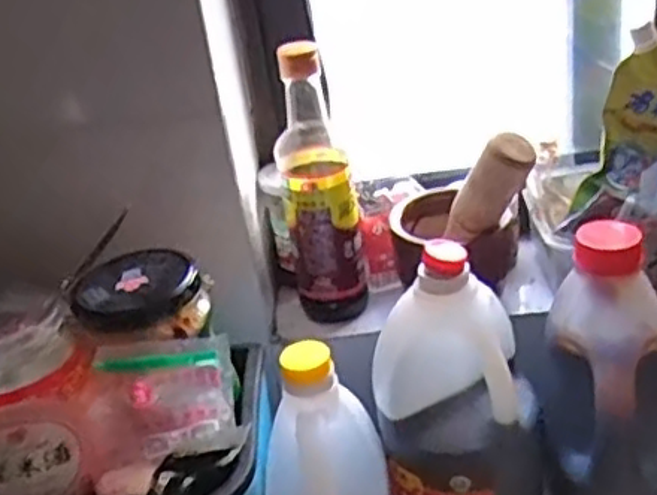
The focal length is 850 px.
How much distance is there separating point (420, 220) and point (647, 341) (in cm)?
25.9

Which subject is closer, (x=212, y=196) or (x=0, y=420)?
(x=0, y=420)

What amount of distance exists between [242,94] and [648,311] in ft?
1.36

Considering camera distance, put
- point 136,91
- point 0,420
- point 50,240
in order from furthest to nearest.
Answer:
point 50,240
point 136,91
point 0,420

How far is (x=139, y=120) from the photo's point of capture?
67.8cm

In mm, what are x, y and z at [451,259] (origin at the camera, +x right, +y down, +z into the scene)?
(81, 8, 555)

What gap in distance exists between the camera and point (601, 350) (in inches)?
22.36

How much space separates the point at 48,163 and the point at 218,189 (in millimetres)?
146

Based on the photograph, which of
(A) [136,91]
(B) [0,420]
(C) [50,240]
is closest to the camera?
(B) [0,420]

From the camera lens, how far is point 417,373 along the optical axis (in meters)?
0.57

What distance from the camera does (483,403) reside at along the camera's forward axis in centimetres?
59.9

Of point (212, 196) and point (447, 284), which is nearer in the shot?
point (447, 284)

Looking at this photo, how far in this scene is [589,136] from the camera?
87.0 centimetres

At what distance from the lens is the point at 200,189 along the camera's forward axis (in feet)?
2.27

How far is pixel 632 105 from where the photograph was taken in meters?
0.72

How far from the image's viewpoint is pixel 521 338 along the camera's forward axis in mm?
756

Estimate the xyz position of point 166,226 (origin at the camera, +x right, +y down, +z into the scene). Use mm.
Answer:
(-135, -17, 717)

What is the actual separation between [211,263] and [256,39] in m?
0.21

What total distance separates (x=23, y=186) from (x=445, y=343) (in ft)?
1.27

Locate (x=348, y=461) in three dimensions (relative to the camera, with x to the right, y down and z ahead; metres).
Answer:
(0.014, 0.144, 0.566)

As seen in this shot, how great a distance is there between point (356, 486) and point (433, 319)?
12.6cm

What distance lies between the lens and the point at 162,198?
707 mm

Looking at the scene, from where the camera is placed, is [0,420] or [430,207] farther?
[430,207]
